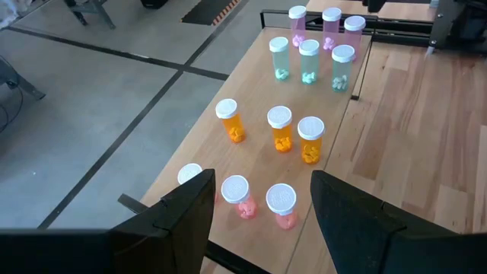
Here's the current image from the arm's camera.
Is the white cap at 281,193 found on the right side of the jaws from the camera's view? Yes.
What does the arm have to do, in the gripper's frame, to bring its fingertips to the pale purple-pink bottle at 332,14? My fingers reach the pale purple-pink bottle at 332,14 once I move 0.12 m to the right, 0.11 m up and 0.31 m forward.
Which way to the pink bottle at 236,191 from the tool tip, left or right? In the photo, the pink bottle at 236,191 is found to the left of the gripper.
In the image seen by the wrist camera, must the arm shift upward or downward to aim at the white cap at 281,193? To be aimed dead at the white cap at 281,193, I should move in my camera view down.
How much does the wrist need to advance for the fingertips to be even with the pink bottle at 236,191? The forward offset of the pink bottle at 236,191 from the gripper's fingertips along the gripper's pointing direction is 0.10 m.
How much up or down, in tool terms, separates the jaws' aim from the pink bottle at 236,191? In the eye-in-hand camera, the up/down gap between the gripper's aim and the pink bottle at 236,191 is 0.07 m down.
